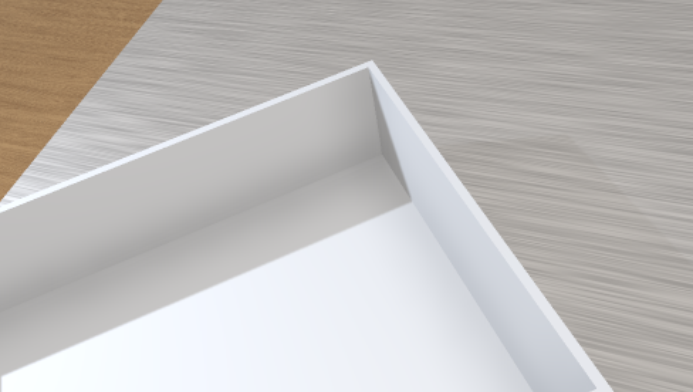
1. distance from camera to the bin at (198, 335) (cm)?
35.7 centimeters
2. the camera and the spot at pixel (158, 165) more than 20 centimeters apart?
yes
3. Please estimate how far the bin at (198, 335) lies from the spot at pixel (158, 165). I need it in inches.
3.9 inches
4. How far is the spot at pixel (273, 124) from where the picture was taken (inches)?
14.3 inches
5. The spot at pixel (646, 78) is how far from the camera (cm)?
43.0 centimeters
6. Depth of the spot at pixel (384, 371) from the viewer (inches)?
13.0 inches
